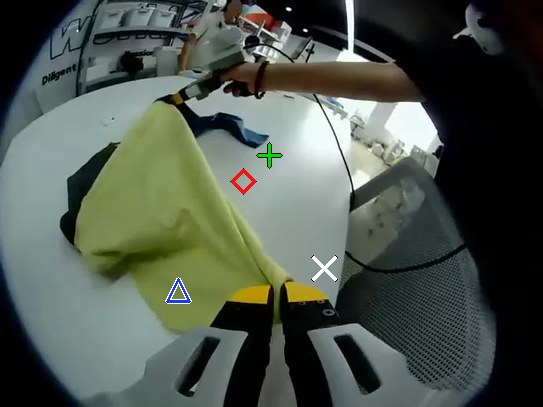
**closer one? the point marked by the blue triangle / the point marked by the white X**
point marked by the blue triangle

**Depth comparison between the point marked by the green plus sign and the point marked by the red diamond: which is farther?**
point marked by the green plus sign

